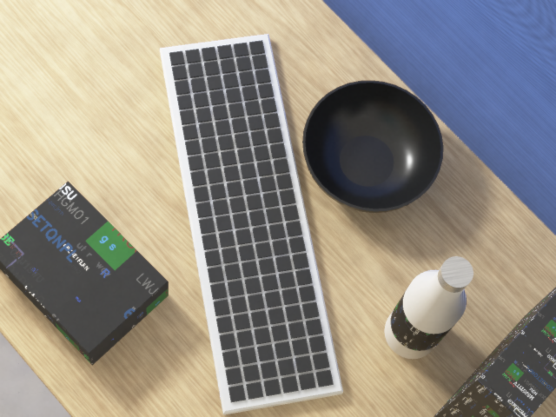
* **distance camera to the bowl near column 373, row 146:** 1.4 m
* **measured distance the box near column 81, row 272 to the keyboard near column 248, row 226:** 0.2 m
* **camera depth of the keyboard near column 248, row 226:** 1.3 m
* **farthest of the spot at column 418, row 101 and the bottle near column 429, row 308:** The spot at column 418, row 101
